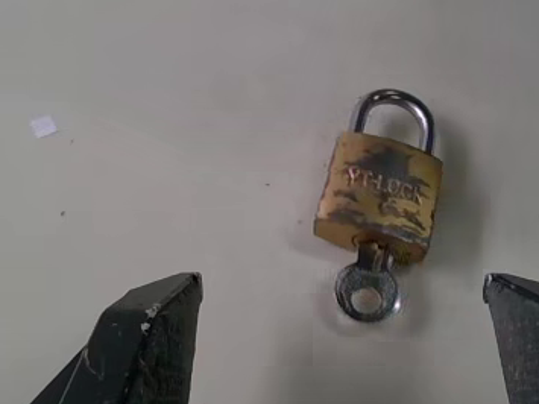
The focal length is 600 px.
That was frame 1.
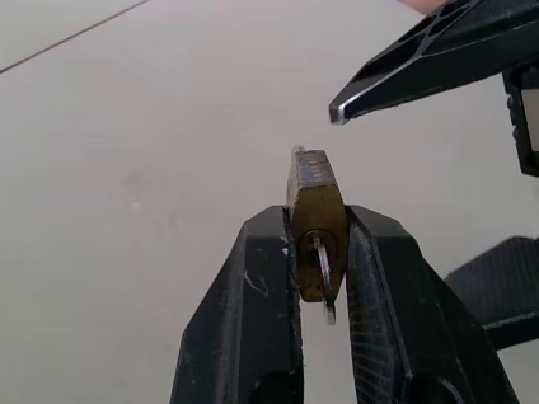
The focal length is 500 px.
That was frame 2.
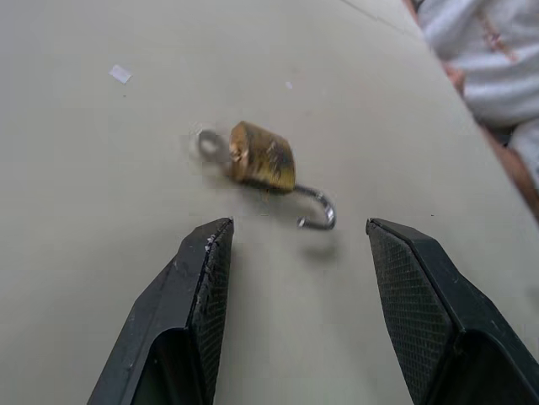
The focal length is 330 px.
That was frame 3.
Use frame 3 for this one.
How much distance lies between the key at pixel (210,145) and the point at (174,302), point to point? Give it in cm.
6.8 cm
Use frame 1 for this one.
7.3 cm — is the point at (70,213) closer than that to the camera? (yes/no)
no
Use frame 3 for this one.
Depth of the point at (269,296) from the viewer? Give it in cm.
10.5 cm
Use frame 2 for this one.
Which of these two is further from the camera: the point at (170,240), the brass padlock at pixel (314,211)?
the point at (170,240)
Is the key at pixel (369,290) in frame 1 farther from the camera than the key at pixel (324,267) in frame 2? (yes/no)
yes
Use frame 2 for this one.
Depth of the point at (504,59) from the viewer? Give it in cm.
10.9 cm
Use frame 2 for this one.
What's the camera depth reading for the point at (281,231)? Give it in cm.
8.4 cm
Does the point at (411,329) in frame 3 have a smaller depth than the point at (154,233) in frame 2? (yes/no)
yes
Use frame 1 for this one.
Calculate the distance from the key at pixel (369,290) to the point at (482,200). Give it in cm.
3.6 cm
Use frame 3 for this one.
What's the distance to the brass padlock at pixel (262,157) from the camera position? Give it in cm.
11.5 cm
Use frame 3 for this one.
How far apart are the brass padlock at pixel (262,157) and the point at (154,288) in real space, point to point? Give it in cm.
6.2 cm
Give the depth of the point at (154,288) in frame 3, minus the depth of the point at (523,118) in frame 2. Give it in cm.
-8.2 cm
